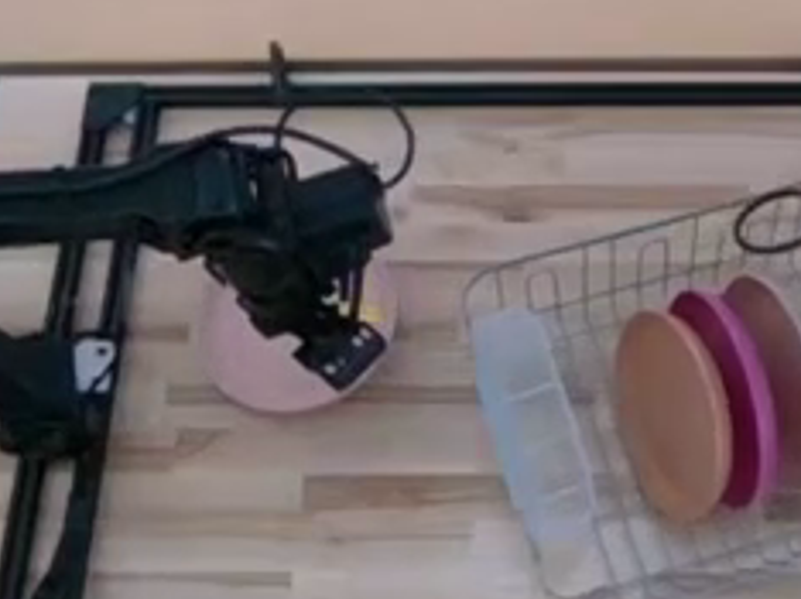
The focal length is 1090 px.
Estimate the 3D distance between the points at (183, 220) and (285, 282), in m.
0.135
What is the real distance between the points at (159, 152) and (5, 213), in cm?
10.3
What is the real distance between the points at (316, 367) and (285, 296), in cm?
6.1
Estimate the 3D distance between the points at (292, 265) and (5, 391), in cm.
27.0
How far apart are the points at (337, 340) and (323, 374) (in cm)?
2.9
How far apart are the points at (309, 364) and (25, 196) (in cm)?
25.1
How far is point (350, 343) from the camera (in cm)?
84.9
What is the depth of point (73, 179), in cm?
70.4
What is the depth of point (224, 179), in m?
0.728
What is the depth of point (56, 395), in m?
0.894
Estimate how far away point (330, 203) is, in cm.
78.5
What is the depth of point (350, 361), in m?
0.843
